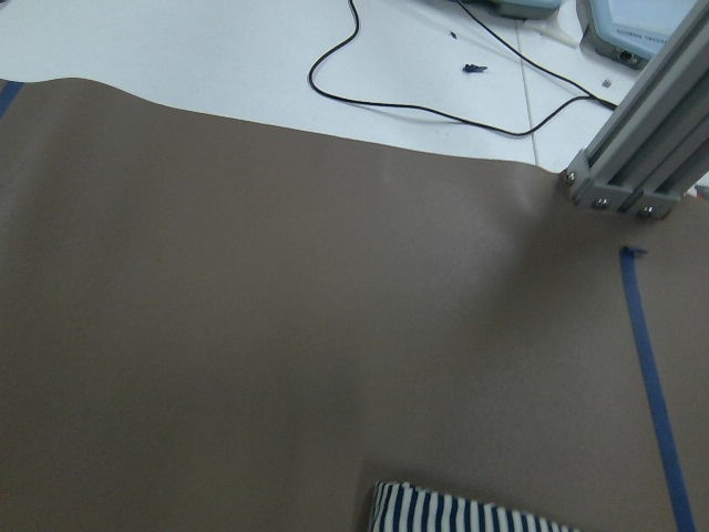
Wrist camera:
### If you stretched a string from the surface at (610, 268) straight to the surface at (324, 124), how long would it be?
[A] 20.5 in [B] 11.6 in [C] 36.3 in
B

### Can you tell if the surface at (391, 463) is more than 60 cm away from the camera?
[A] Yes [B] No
B

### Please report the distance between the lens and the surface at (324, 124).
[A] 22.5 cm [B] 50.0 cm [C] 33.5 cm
B

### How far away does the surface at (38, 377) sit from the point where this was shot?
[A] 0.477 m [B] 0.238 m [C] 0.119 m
B

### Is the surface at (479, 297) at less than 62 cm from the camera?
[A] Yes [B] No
A

